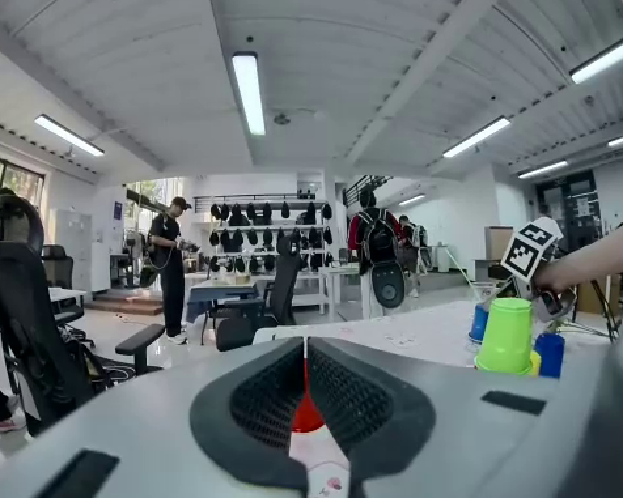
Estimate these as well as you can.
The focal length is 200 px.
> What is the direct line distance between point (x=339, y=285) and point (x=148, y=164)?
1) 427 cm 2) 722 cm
1) 427 cm
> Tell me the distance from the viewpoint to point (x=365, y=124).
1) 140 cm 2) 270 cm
2) 270 cm
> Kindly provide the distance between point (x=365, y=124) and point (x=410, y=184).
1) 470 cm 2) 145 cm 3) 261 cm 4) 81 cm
3) 261 cm
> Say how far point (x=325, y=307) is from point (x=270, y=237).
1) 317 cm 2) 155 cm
2) 155 cm
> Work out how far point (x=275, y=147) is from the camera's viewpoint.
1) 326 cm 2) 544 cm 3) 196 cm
1) 326 cm
